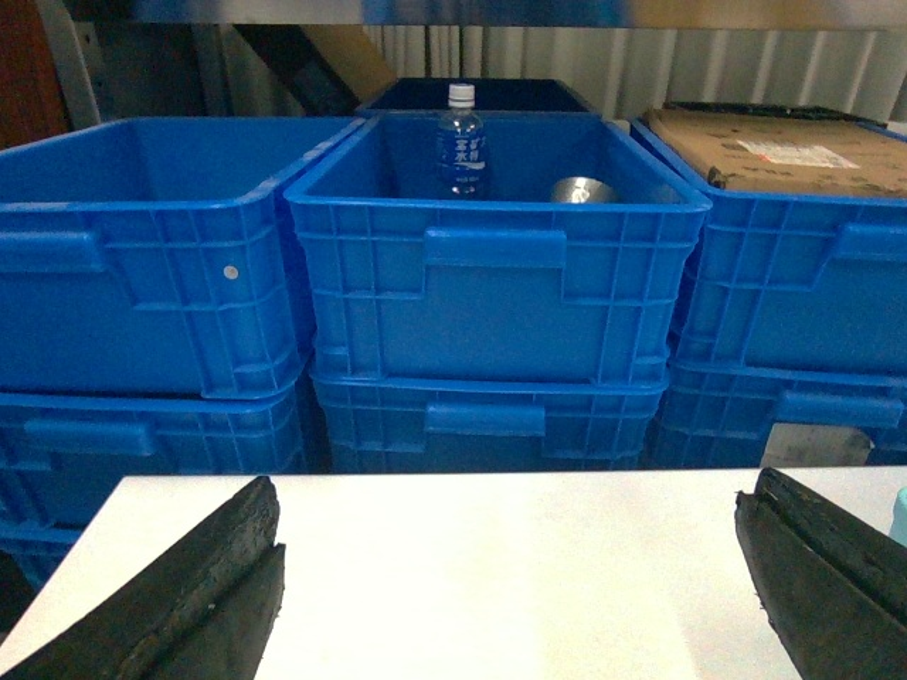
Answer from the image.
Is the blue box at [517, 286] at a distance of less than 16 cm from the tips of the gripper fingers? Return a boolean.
False
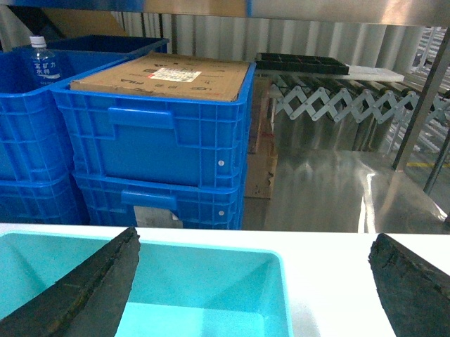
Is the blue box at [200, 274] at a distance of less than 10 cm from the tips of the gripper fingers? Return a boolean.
False
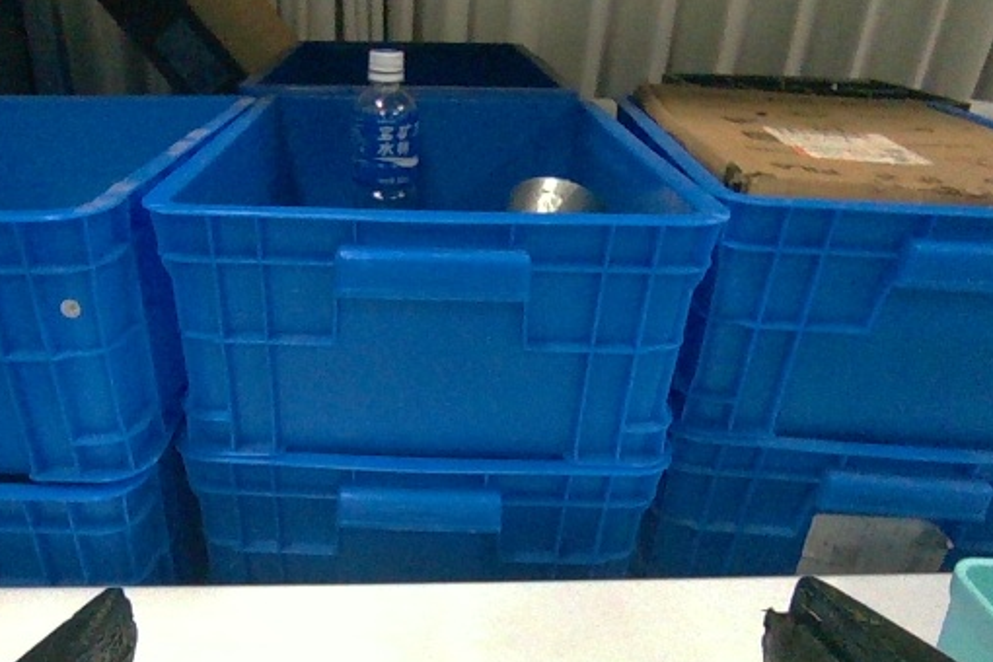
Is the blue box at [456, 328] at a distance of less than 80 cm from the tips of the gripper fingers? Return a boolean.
True
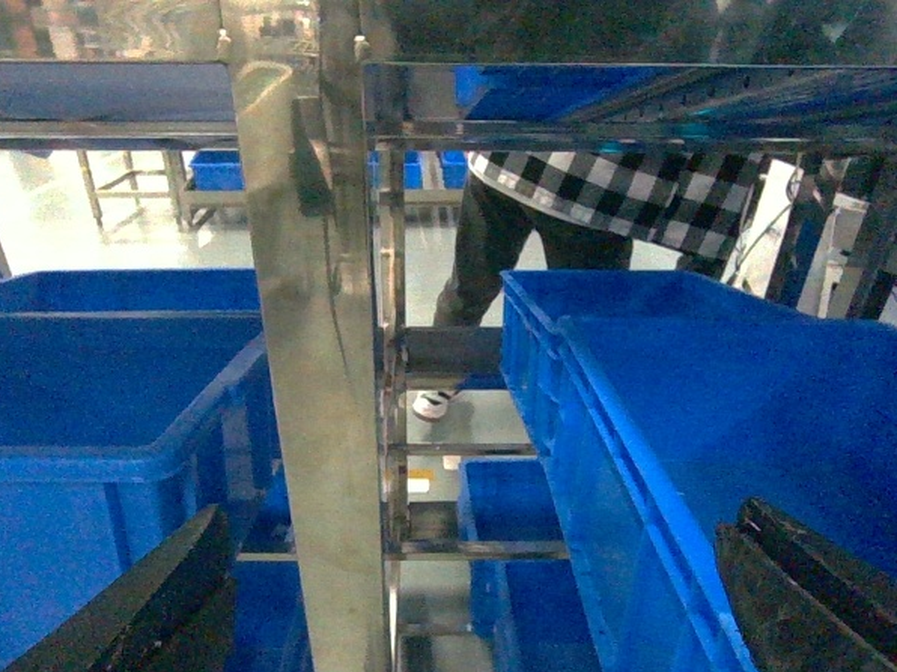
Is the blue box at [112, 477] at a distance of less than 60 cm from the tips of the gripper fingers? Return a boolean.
True
